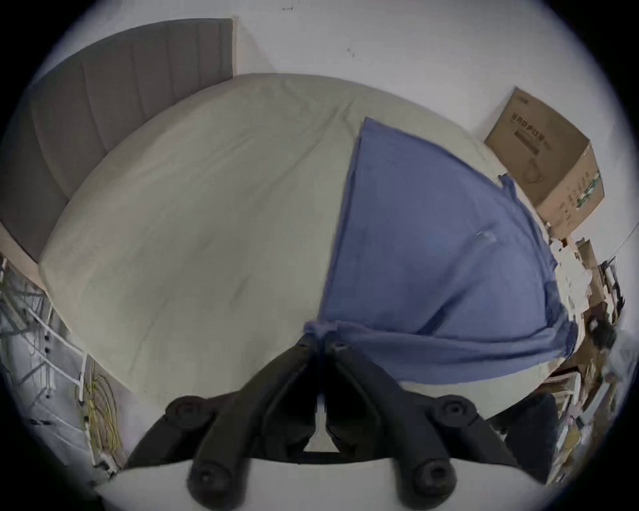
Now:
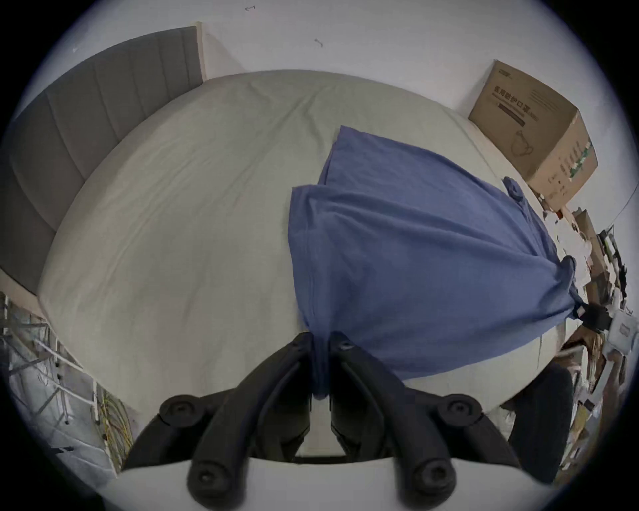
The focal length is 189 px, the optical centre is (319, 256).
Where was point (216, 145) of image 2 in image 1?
[259, 135]
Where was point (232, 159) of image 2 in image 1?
[279, 151]
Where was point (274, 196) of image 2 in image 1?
[324, 192]
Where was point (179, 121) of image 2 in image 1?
[214, 108]
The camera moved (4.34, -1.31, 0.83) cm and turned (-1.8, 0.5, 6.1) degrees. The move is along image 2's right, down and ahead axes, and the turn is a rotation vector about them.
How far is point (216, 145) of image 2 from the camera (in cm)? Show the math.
In image 1: (259, 135)
Lens distortion: too large to triangulate
Depth by eye ≈ 23.0 cm
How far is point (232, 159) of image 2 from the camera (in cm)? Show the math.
In image 1: (279, 151)
Lens distortion: too large to triangulate
Depth by eye ≈ 21.3 cm
